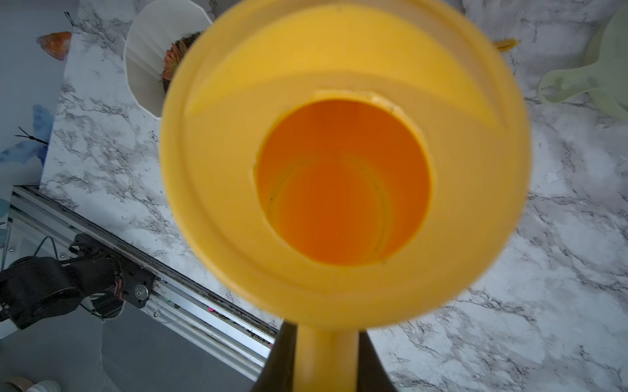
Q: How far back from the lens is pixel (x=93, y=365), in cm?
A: Estimated at 47.8 cm.
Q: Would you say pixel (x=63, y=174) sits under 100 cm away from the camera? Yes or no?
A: yes
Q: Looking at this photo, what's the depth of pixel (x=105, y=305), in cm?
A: The depth is 45.1 cm.
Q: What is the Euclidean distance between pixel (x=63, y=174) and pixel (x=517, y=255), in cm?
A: I'd say 85.1 cm.
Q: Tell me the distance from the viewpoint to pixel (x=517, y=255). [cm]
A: 31.7 cm.
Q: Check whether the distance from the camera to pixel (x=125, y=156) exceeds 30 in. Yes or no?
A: no
